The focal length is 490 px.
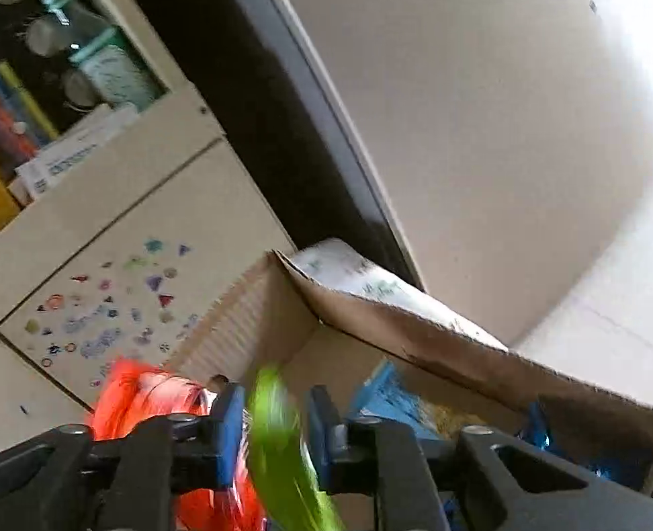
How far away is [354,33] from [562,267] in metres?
0.44

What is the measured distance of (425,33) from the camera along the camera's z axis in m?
0.36

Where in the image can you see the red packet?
(154, 400)

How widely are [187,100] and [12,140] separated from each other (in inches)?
6.82

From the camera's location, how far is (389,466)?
7.7 centimetres

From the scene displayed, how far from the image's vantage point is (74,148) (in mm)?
369

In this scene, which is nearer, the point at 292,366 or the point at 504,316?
the point at 292,366

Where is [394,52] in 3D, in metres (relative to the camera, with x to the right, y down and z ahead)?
(0.055, -0.164, 0.359)

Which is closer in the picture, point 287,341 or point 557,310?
point 287,341

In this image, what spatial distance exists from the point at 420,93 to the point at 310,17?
4.60 inches

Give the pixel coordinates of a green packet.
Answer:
[282,460]

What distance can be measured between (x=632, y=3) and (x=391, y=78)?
1.458 ft

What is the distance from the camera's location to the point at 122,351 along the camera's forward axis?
1.470 ft

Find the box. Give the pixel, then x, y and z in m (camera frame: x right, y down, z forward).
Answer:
(457, 339), at (0.072, 0.040, 0.265)

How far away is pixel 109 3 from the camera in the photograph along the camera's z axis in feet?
1.12

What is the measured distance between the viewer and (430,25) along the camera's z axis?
0.36 meters

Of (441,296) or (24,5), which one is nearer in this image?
(24,5)

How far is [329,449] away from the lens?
92 millimetres

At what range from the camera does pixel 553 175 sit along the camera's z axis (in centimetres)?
52.6

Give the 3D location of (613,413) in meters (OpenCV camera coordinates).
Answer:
(0.138, 0.068, 0.201)
